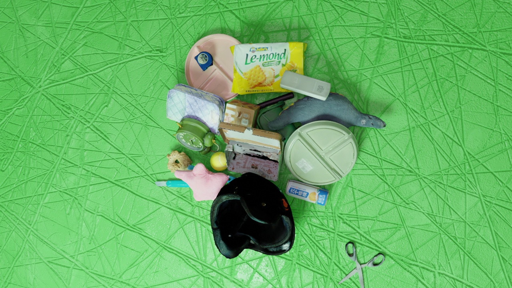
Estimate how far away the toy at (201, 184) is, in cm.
121.0
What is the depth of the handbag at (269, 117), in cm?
118.8
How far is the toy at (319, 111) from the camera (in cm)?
113.1
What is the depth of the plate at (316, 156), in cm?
113.1
